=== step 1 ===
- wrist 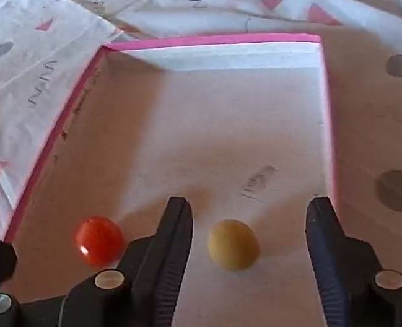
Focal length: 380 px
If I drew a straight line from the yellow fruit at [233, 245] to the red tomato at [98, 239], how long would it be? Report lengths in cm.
My estimate is 7.4 cm.

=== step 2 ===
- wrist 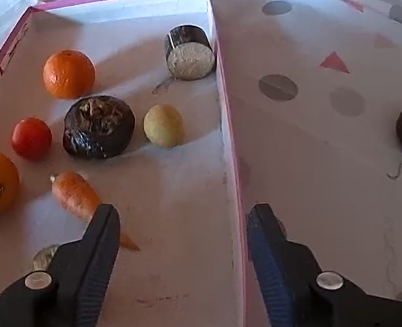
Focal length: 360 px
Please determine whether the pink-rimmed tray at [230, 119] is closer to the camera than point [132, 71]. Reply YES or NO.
YES

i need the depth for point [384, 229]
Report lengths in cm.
Approximately 19.2 cm.

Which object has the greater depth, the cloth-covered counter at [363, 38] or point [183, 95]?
The cloth-covered counter at [363, 38] is further away.

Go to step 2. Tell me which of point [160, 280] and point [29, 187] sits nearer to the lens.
Looks like point [160, 280].

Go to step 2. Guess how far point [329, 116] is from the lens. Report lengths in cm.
That's 24.1 cm.

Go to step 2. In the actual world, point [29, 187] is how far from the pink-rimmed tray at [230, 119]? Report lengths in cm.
Around 13.5 cm.

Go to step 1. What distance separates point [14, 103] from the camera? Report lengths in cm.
The depth is 33.3 cm.

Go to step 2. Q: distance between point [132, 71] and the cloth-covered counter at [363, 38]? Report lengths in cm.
Just about 21.4 cm.

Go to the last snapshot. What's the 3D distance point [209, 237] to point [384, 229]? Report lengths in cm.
About 10.6 cm apart.

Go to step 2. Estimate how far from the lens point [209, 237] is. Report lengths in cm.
Roughly 19.0 cm from the viewpoint.

